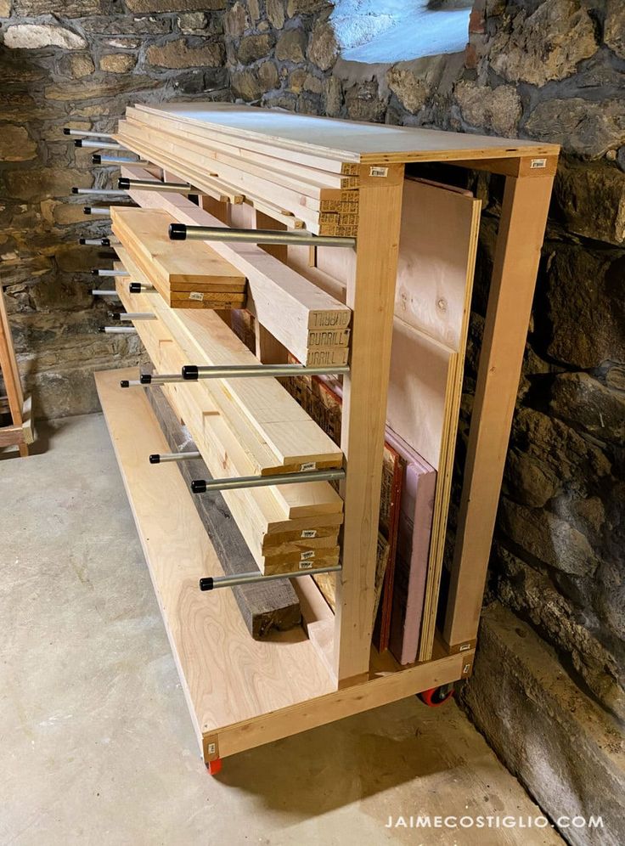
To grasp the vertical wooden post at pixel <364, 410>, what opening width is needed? 9 cm
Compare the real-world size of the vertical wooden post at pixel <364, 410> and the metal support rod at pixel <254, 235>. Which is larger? the vertical wooden post
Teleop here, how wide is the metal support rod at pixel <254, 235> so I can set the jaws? 2 cm
